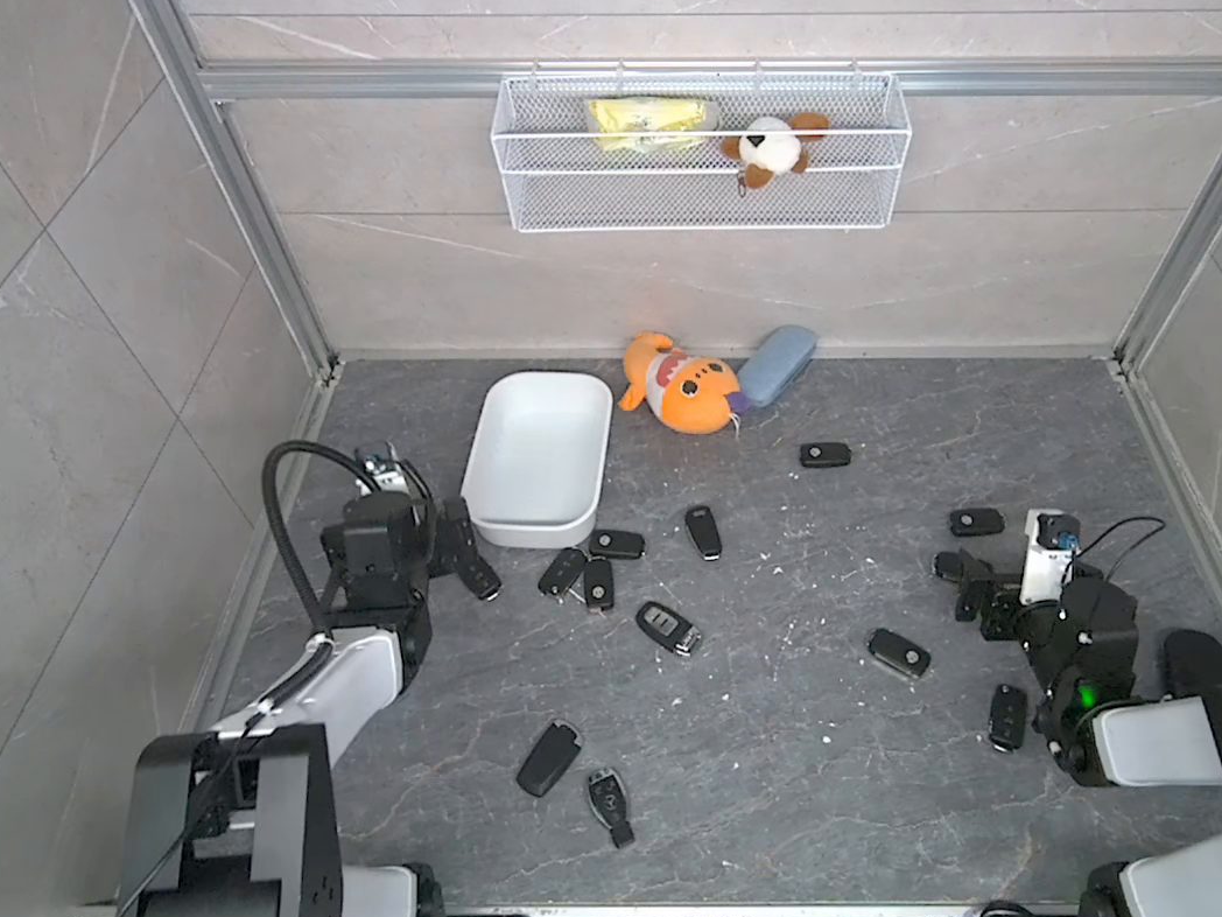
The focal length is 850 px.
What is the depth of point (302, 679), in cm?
55.4
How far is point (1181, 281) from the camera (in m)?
1.14
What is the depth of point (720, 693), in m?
0.91
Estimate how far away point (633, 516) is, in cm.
105.5
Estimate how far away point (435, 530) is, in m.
0.83
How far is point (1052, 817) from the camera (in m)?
0.83
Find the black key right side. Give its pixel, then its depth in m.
(974, 522), 1.045 m
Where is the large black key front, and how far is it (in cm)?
(552, 755), 86.7 cm
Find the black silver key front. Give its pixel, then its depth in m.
(608, 796), 0.835 m
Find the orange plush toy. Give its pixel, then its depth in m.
(685, 392), 1.074 m
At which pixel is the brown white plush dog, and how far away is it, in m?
(770, 145), 0.873 m
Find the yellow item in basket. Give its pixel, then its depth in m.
(618, 124), 0.859 m
